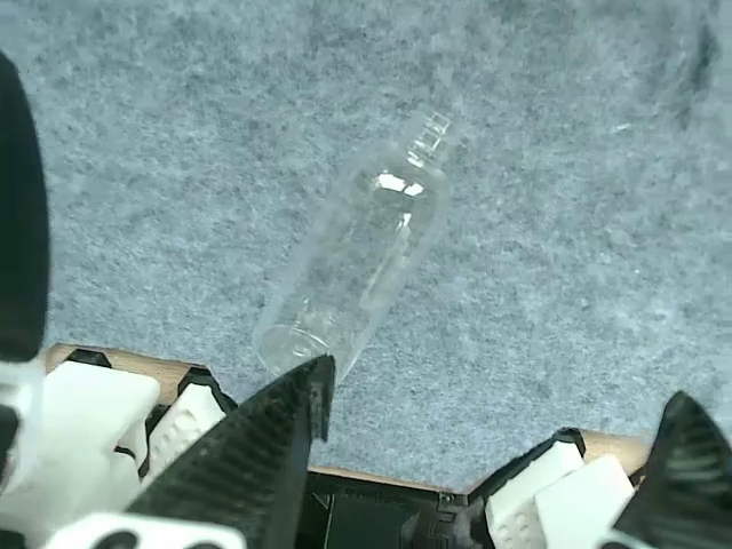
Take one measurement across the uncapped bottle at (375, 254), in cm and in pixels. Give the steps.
True size ≈ 4.5 cm
Opposite edges: (316, 220), (409, 274)
Apparent size = √((409 − 316)² + (274 − 220)²) = 108 px
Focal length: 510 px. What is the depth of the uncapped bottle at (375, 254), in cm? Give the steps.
Depth = focal length × true size / apparent size = 510 × 4.5 / 108 = 21.2 cm
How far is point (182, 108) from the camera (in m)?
0.200
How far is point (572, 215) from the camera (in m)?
0.205
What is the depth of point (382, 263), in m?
0.217
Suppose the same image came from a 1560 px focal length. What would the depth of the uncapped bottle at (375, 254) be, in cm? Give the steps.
Depth = focal length × true size / apparent size = 1560 × 4.5 / 108 = 65.0 cm
